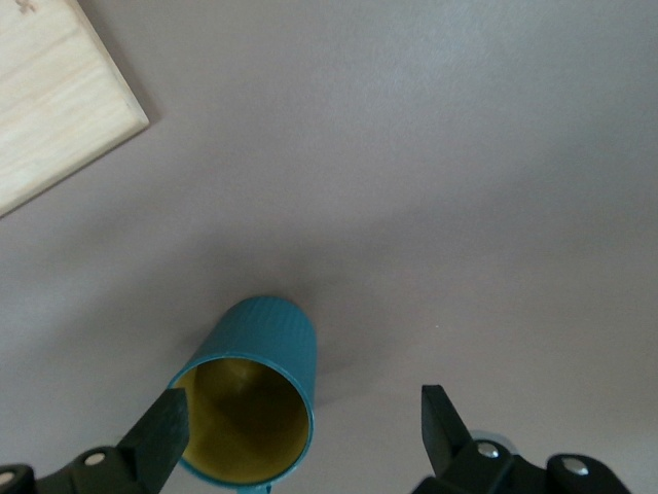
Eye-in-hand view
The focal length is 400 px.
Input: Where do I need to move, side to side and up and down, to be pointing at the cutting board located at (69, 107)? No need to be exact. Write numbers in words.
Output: sixteen centimetres to the left, then fourteen centimetres up
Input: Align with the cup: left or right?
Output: left
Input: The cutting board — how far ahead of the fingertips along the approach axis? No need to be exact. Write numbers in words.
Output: eleven centimetres
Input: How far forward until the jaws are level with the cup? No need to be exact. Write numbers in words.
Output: thirteen centimetres
